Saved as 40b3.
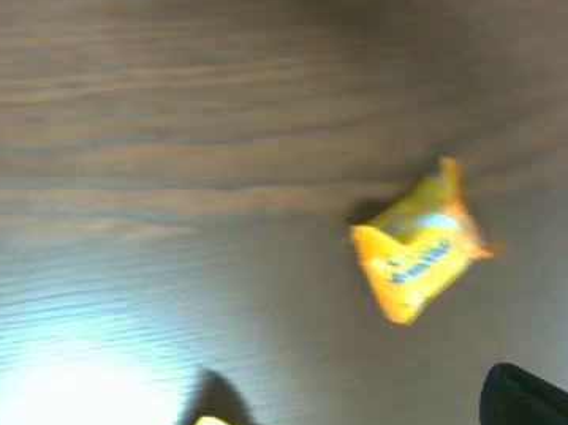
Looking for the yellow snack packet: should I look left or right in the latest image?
Right.

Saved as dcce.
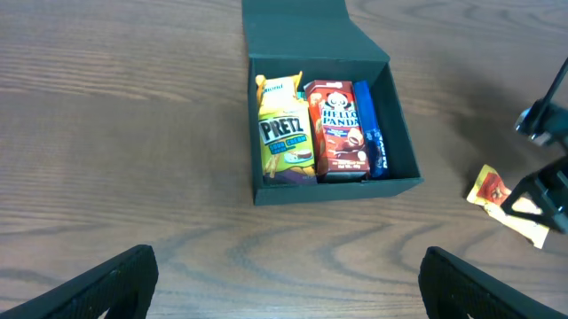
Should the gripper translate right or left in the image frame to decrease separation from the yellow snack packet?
Right.

